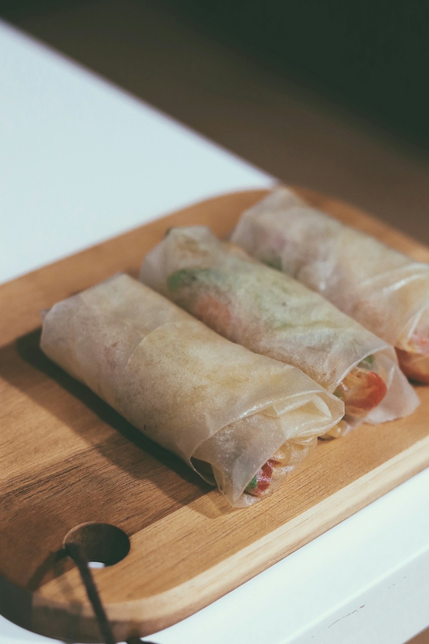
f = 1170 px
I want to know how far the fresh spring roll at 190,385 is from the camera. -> 400 millimetres
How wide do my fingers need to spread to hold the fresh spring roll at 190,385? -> 42 millimetres
